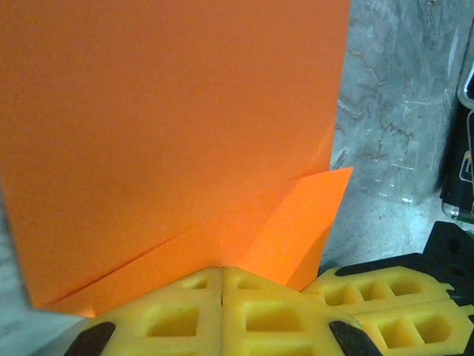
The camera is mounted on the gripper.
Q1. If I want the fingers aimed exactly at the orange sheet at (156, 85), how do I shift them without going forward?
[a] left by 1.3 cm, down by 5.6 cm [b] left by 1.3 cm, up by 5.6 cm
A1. [b] left by 1.3 cm, up by 5.6 cm

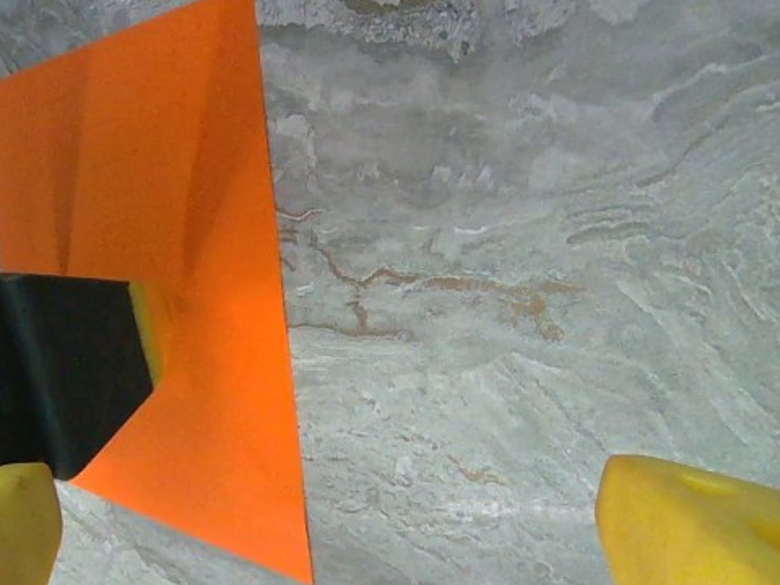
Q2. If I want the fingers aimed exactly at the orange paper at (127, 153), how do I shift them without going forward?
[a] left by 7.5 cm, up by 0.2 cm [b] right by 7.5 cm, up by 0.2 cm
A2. [a] left by 7.5 cm, up by 0.2 cm

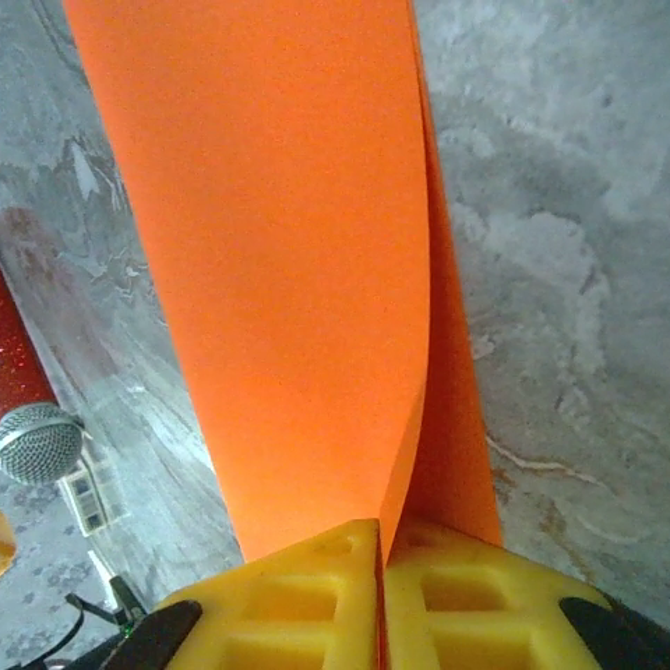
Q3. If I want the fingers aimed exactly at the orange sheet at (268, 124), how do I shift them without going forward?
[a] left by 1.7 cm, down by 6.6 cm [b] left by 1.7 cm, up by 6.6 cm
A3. [b] left by 1.7 cm, up by 6.6 cm

